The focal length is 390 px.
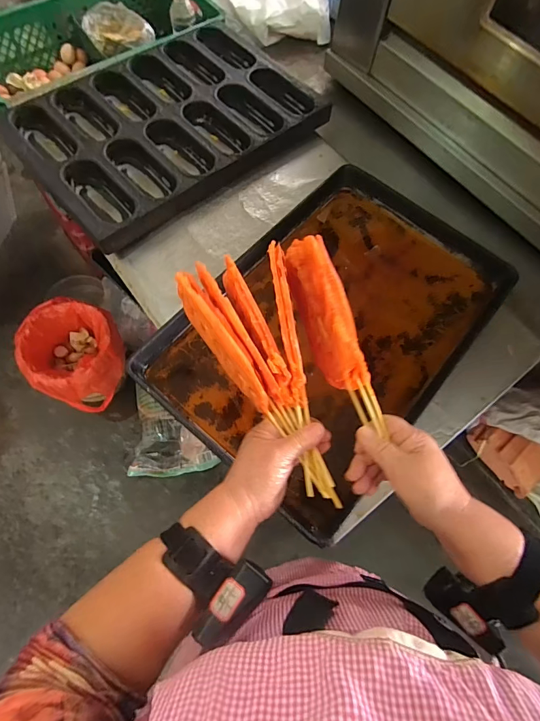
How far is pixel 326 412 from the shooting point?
63.4cm

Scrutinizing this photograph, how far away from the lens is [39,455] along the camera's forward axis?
128.7 centimetres

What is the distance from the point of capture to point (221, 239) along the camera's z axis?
2.454 ft

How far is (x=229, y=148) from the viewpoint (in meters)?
0.84

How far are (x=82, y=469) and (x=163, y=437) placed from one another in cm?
32.4

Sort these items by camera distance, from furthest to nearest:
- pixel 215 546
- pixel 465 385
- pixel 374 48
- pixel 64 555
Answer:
pixel 64 555 → pixel 374 48 → pixel 465 385 → pixel 215 546

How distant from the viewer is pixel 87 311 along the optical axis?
1.23 metres

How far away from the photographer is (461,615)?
1.148ft

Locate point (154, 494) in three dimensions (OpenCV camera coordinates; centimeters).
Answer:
(-36.5, 42.3, 122.4)

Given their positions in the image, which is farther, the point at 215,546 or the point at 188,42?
the point at 188,42

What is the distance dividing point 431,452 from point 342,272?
464 mm

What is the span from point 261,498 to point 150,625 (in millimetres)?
130

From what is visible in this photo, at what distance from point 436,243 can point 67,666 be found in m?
0.82

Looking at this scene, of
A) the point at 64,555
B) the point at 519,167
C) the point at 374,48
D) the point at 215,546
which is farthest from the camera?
the point at 64,555

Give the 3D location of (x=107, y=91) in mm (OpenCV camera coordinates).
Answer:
(-364, -602, 869)

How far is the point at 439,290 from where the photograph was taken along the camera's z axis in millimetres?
727

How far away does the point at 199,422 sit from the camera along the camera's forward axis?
0.61 m

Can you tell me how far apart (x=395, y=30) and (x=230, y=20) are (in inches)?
21.72

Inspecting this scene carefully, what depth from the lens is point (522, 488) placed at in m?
1.10

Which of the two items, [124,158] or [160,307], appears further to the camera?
[124,158]

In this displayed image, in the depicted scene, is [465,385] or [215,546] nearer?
[215,546]

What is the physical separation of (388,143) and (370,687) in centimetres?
107.8

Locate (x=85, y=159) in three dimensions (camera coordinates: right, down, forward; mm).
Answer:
(-357, -387, 748)
